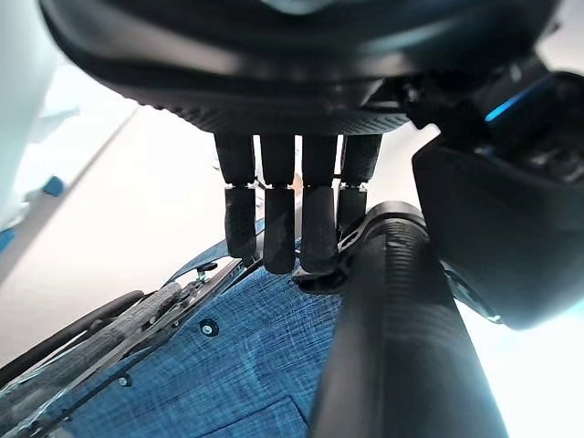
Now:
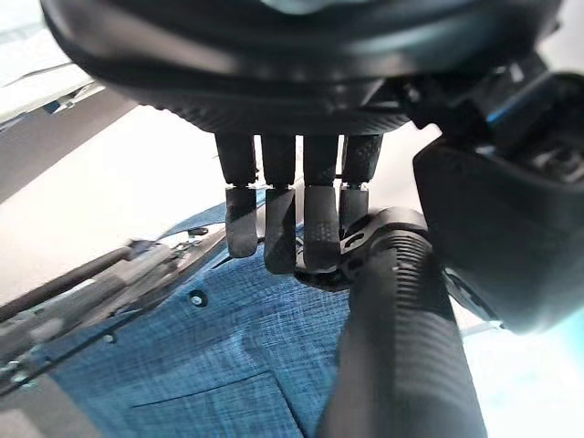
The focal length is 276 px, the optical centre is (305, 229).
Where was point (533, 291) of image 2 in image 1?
on the gripper
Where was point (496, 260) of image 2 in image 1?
on the gripper
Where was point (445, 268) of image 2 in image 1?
on the gripper
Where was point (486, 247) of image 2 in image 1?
on the gripper
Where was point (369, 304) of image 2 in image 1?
on the gripper
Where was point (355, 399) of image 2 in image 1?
on the gripper
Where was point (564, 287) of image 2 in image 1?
on the gripper
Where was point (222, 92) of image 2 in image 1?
on the gripper
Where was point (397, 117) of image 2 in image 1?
on the gripper
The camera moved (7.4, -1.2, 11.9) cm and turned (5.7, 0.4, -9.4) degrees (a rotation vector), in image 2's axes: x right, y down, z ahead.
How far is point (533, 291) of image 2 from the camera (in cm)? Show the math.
Match in image 1: it moves with the camera, so can't triangulate
Depth ≈ 6.1 cm
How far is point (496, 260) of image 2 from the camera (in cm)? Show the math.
Match in image 1: it moves with the camera, so can't triangulate
Depth ≈ 6.4 cm
